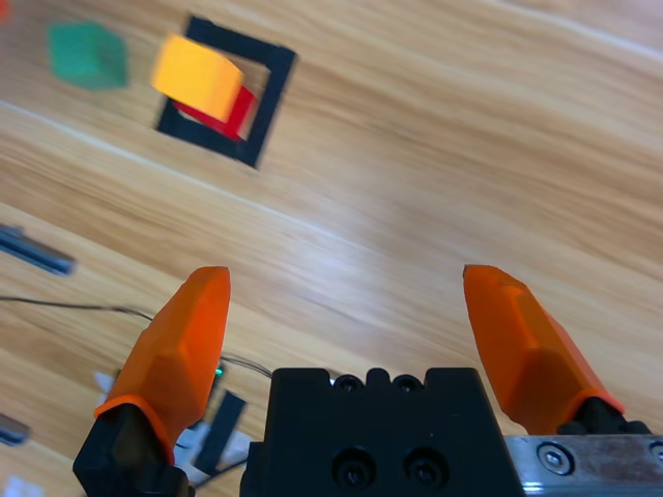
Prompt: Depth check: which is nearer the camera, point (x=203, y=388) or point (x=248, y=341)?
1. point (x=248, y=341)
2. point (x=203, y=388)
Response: 2

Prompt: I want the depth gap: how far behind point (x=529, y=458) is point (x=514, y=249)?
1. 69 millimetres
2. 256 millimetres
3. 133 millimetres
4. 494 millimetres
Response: 2

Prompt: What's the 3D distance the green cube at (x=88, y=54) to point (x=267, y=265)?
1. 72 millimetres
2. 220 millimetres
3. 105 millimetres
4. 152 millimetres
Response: 2

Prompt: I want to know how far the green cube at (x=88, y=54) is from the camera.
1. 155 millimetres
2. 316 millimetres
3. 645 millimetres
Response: 2

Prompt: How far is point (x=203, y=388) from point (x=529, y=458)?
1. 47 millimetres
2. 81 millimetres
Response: 2

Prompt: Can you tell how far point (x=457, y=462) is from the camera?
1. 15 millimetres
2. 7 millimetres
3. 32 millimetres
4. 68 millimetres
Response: 4

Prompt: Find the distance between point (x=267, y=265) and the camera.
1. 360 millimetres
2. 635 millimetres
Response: 1

